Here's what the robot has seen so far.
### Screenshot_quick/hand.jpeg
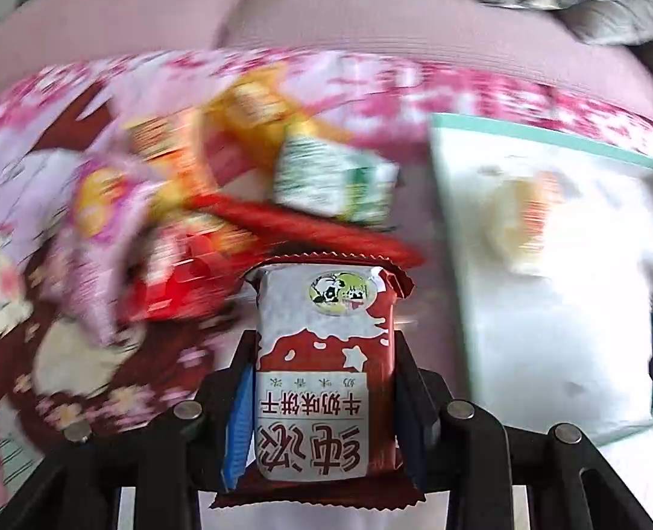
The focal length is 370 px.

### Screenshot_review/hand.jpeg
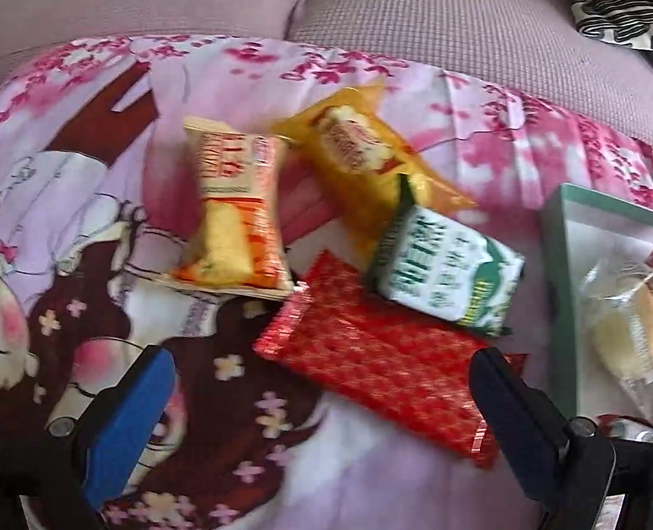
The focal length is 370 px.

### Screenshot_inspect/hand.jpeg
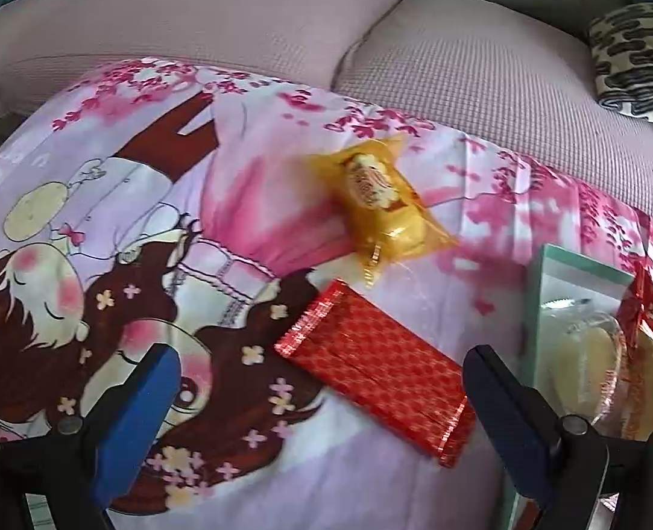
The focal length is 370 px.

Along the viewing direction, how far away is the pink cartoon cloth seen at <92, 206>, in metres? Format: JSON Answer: {"estimate_m": 0.243}
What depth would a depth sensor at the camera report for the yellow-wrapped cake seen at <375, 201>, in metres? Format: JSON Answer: {"estimate_m": 0.224}
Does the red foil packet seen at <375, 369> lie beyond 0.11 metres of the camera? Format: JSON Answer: {"estimate": true}
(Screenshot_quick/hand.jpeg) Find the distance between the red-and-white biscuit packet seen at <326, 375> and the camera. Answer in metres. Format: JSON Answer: {"estimate_m": 0.097}
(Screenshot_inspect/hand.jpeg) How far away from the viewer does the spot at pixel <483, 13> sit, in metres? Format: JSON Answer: {"estimate_m": 0.545}
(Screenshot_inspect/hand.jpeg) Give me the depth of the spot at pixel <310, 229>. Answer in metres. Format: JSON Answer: {"estimate_m": 0.261}
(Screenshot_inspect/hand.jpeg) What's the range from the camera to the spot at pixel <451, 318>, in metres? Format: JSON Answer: {"estimate_m": 0.233}
